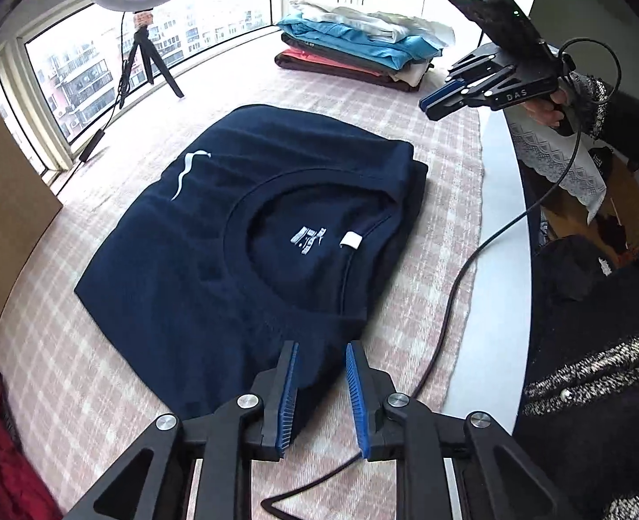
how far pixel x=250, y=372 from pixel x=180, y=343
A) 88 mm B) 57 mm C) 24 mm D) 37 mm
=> B
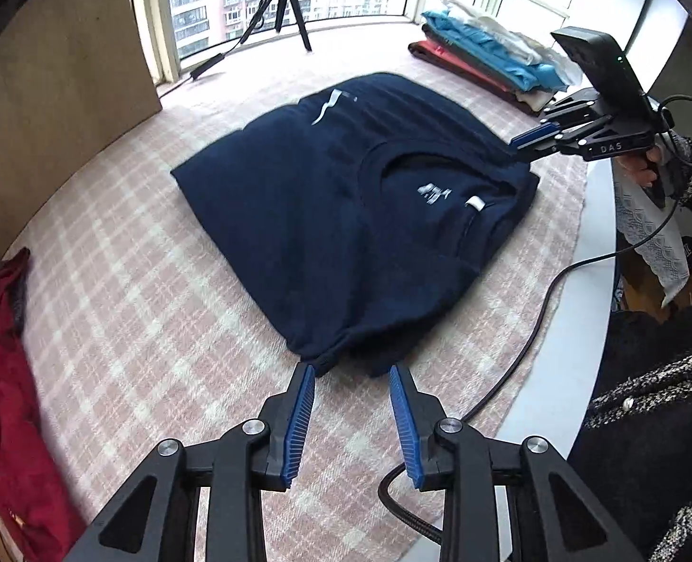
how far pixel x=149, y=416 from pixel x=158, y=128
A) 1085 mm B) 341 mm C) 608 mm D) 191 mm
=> B
